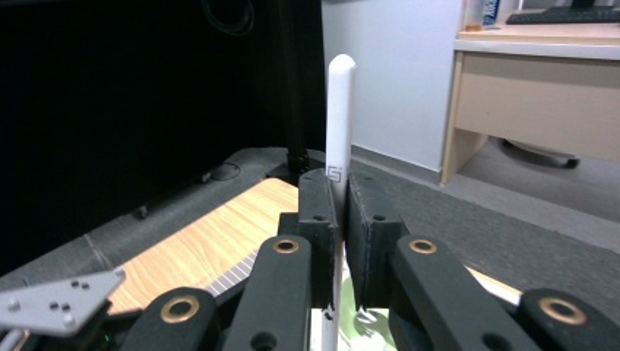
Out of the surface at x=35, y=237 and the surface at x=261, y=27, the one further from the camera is the surface at x=261, y=27.
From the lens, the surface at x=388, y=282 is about 8.0 cm away.
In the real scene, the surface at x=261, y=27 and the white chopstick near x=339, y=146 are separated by 174.6 cm, point to point.
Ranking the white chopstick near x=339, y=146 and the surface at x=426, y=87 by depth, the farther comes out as the surface at x=426, y=87.
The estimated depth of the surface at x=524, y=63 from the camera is 115.7 cm.
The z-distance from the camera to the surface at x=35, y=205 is 120.6 cm.
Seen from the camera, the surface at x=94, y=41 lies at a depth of 115.9 cm.
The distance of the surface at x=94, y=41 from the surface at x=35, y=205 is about 66.1 cm.
